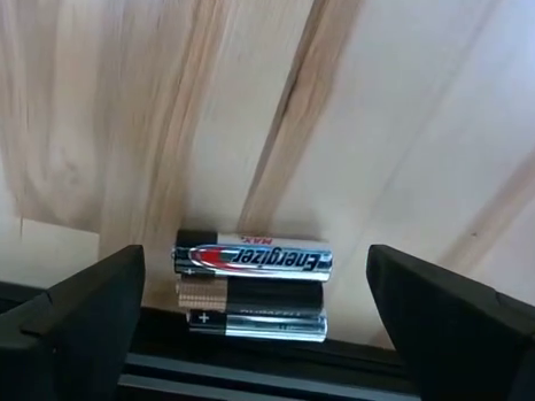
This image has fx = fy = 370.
| the black-and-silver battery at 211,253 fingertip range (m) | 0.014 |
| tool-frame planar fingertip move to the black-and-copper battery at 237,295 (m; positive means right and down) | [-0.006, 0.012] |
